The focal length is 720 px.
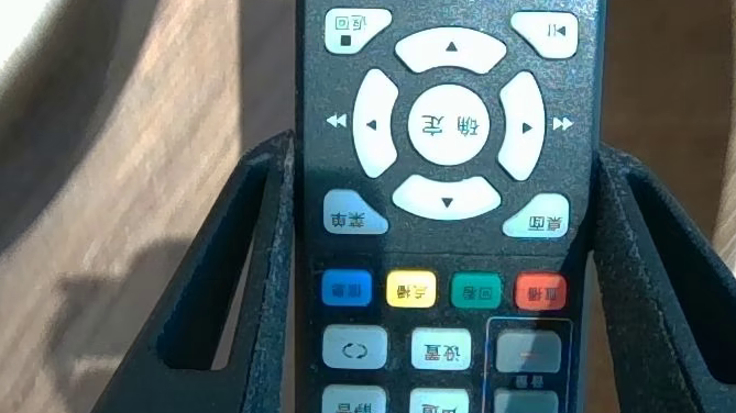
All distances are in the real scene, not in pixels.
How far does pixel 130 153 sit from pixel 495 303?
0.155 metres

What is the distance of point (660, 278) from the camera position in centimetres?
8.5

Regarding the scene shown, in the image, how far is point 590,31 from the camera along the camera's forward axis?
0.104 meters

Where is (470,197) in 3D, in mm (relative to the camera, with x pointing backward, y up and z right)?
(-108, 2, 16)

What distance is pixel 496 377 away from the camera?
4.37 inches

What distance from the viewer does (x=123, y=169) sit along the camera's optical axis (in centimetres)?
22.7

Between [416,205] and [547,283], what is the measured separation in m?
0.023

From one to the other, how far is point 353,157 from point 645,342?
0.048 m

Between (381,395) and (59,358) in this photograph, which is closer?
(381,395)

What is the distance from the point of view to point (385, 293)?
11.1 cm

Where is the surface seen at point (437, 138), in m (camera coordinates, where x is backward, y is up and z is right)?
(-0.107, 0.010, 0.011)

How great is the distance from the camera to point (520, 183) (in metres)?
0.107

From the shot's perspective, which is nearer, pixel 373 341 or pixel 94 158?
pixel 373 341

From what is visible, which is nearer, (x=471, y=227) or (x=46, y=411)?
(x=471, y=227)

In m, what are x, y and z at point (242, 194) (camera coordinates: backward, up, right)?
(-0.101, 0.002, -0.017)

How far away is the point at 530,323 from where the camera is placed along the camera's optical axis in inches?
4.32

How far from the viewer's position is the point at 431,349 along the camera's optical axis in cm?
11.1

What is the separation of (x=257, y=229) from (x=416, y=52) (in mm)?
35

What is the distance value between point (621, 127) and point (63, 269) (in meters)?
0.175

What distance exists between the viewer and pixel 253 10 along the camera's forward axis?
23.8cm
